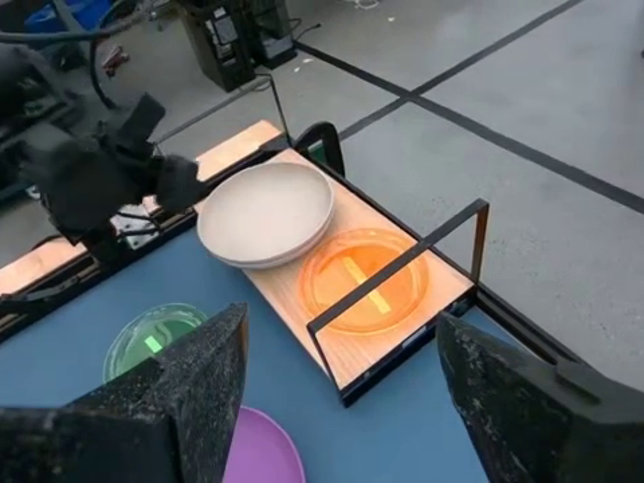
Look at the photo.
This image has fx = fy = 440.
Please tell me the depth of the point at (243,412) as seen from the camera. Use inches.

Looks like 18.8 in.

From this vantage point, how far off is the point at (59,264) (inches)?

It's 28.1 in away.

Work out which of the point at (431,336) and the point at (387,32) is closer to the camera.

The point at (431,336) is nearer.

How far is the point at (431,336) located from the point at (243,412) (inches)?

It comes to 9.1 in.

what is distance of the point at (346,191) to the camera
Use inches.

25.4 in from the camera.

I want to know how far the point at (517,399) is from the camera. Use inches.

The point at (517,399) sits about 2.9 in away.

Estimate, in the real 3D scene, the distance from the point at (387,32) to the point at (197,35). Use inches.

Roughly 47.8 in.

